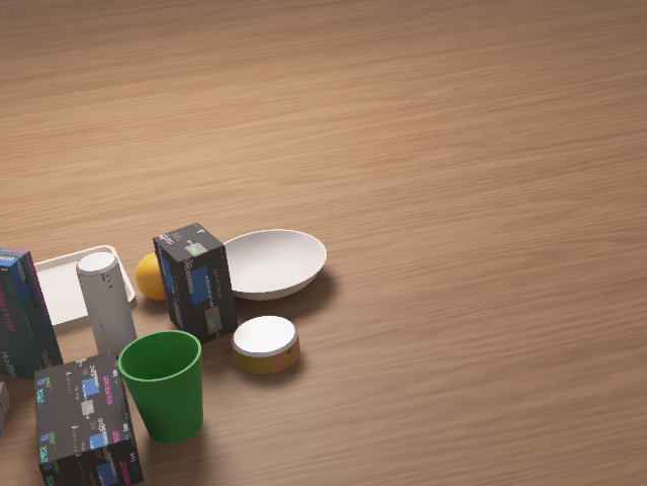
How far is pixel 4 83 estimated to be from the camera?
7.171ft

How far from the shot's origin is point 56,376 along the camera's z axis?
975 millimetres

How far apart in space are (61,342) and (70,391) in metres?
0.208

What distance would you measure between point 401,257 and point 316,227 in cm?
17.2

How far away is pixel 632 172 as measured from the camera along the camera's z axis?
1.431m

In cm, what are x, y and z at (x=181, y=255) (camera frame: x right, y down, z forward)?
(-17.8, 1.6, 105.3)

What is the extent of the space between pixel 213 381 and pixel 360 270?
0.986 ft

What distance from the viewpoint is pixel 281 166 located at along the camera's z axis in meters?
1.580

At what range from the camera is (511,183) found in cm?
143.5

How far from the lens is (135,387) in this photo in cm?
90.2

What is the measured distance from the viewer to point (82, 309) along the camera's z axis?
1204 millimetres

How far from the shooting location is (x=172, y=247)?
1073mm

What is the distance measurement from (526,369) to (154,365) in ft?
1.444

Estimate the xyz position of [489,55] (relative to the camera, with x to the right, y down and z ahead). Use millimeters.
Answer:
(403, -454, 2039)

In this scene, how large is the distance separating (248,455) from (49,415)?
0.723ft

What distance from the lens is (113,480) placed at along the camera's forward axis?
2.914 ft

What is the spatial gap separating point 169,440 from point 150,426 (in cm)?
2.7

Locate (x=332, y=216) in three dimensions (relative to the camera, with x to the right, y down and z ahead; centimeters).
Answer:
(1.4, -4.4, 139.0)
